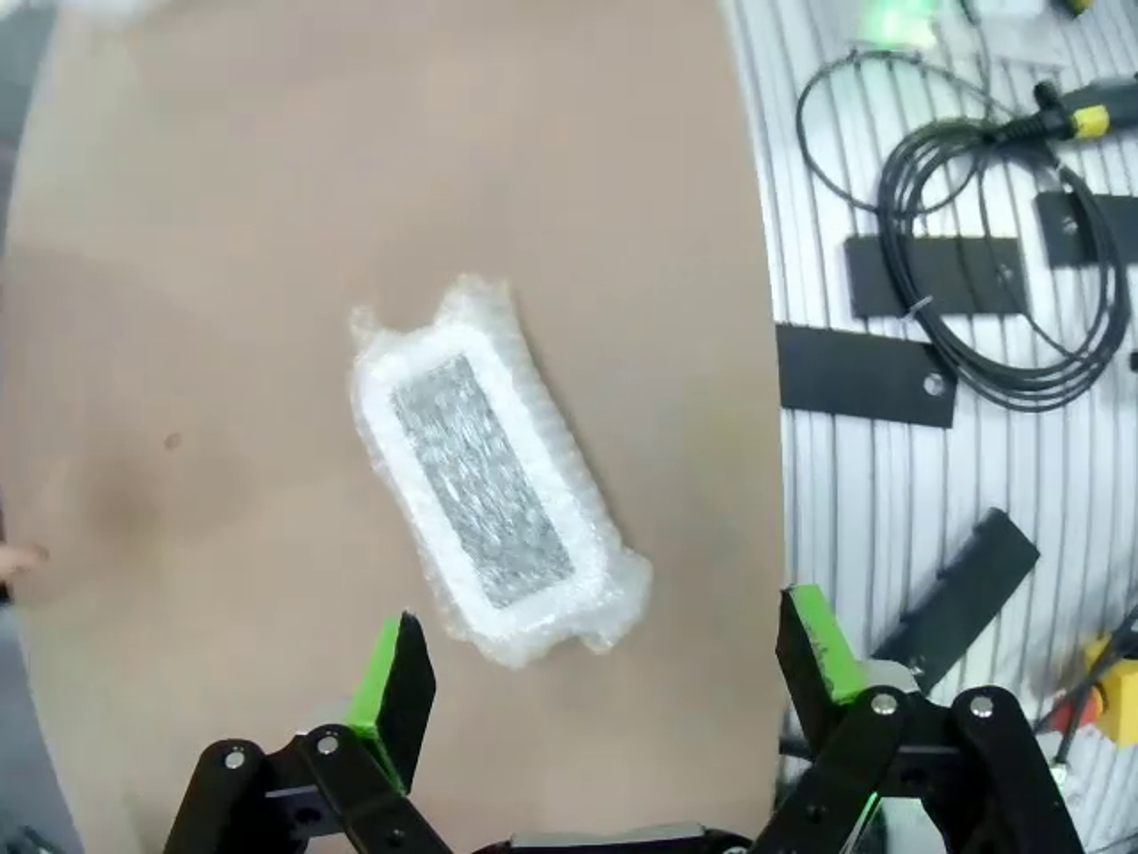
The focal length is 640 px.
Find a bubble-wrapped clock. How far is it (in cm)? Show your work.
Position in the image: (491, 472)
Edges: (411, 333), (569, 636)
Apparent span = √((569 - 411)² + (636 - 333)²) = 342 px
Actual span ≈ 15.2 cm
Depth = focal length · actual span / apparent span = 640 · 15.2 / 342 = 28.4 cm
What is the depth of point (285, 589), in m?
0.340
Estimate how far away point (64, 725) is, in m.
0.369
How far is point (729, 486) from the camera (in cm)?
31.6
